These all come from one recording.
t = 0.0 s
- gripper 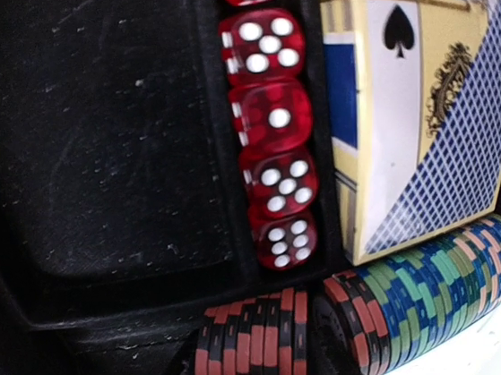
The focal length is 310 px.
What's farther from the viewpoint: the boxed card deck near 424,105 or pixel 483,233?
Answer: Pixel 483,233.
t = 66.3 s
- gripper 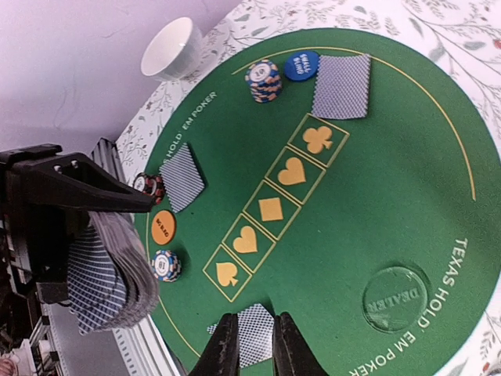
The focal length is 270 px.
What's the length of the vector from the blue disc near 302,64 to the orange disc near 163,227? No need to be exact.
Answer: ~28 centimetres.
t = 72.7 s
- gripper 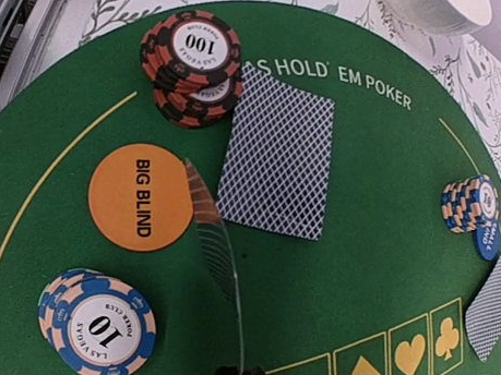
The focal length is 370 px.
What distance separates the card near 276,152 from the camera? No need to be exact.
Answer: ~20 centimetres.
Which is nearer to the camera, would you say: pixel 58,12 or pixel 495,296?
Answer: Pixel 58,12.
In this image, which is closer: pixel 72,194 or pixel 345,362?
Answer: Pixel 72,194.
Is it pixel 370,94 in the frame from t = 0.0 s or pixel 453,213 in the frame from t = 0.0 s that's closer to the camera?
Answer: Pixel 370,94 in the frame from t = 0.0 s.
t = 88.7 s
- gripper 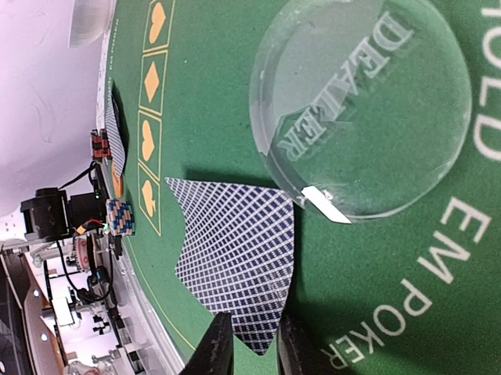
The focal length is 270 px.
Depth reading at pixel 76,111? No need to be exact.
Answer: ~49 centimetres.
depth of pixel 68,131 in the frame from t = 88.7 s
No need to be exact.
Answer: ~50 centimetres.
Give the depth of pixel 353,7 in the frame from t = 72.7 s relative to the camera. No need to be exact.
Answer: ~26 centimetres.
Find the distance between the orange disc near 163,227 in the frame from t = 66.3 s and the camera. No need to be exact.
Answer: ~36 centimetres.
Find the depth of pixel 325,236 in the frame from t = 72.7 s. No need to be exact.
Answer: ~20 centimetres.
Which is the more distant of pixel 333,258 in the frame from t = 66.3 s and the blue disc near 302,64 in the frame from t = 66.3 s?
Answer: The blue disc near 302,64 in the frame from t = 66.3 s.
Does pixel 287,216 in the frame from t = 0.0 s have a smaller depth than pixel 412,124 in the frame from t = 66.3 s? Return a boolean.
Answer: True
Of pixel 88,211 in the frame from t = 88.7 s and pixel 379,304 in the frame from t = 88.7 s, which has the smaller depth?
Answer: Pixel 379,304 in the frame from t = 88.7 s.
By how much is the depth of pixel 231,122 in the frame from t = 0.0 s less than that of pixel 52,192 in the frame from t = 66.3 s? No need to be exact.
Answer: 5 centimetres.
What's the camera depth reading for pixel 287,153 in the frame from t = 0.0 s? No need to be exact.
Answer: ~7 centimetres.
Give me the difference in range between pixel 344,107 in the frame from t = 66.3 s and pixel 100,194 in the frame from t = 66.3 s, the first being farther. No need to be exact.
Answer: ~13 centimetres.
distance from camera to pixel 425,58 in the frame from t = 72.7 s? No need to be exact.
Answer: ~29 centimetres.
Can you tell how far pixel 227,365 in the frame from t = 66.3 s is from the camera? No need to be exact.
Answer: ~7 centimetres.
